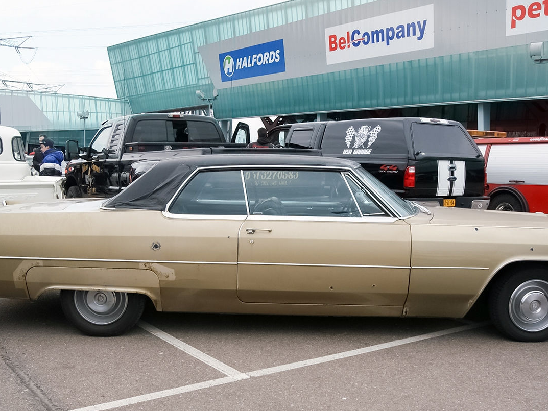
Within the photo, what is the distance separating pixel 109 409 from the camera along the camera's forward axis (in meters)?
3.33

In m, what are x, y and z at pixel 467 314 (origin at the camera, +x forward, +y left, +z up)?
(5.46, -1.86, -1.05)

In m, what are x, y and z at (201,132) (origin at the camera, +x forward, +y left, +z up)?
(10.29, 1.29, 1.31)

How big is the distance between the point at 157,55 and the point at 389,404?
45.9m

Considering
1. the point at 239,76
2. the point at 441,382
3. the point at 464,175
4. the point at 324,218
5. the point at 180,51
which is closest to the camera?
the point at 441,382

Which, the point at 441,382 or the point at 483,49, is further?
the point at 483,49

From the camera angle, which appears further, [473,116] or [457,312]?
[473,116]

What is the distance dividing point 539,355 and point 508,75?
2291 centimetres

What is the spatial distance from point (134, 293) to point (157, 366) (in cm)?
75

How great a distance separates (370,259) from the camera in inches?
170

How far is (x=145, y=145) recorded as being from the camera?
921 cm

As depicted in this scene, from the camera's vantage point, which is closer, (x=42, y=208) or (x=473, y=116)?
(x=42, y=208)

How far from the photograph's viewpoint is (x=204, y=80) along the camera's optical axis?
143 feet

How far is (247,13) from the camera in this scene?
116 feet

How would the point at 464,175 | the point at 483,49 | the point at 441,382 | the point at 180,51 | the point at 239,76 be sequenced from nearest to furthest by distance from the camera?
the point at 441,382 < the point at 464,175 < the point at 483,49 < the point at 239,76 < the point at 180,51

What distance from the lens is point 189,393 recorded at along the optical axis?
140 inches

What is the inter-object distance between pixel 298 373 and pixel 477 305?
8.58 feet

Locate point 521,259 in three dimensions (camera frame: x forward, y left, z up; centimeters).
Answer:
(434, -189, -41)

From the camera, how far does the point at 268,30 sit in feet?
109

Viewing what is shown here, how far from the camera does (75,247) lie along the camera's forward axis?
173 inches

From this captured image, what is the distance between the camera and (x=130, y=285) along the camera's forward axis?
4.39m

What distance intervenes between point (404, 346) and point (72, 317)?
2647 mm

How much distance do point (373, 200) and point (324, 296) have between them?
2.84ft
